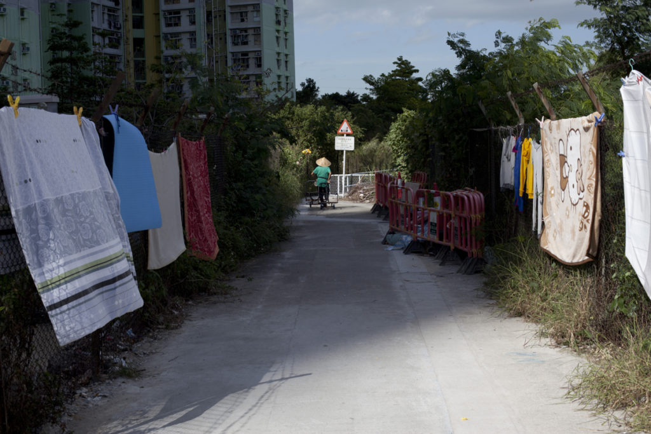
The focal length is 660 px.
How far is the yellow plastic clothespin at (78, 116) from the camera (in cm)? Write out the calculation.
Edges: (82, 107), (79, 125)
Physical size ≈ 14.0 cm
Size in the image = √((82 − 79)² + (125 − 107)²) = 18 px
Distance from the camera = focal length × physical size / size in the image = 660 × 14.0 / 18 = 513.3 cm
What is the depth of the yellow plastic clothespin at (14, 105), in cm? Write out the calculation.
Edges: (17, 96), (16, 117)
Physical size ≈ 13.0 cm
Size in the image = √((17 − 16)² + (117 − 96)²) = 21 px
Distance from the camera = focal length × physical size / size in the image = 660 × 13.0 / 21 = 408.6 cm
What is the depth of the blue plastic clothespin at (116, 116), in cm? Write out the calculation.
Edges: (115, 104), (118, 131)
Physical size ≈ 24.0 cm
Size in the image = √((118 − 115)² + (131 − 104)²) = 27 px
Distance from the camera = focal length × physical size / size in the image = 660 × 24.0 / 27 = 586.7 cm
